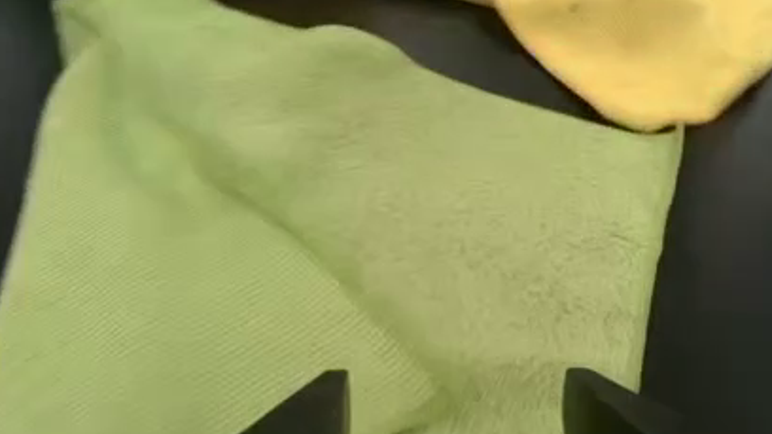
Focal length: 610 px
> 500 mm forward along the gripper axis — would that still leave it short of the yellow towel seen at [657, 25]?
No.
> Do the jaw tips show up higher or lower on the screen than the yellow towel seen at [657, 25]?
Lower.
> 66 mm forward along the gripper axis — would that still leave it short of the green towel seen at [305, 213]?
Yes.
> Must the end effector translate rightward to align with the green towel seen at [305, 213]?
No.
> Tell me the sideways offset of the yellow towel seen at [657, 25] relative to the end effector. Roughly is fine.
Right by 0.12 m.
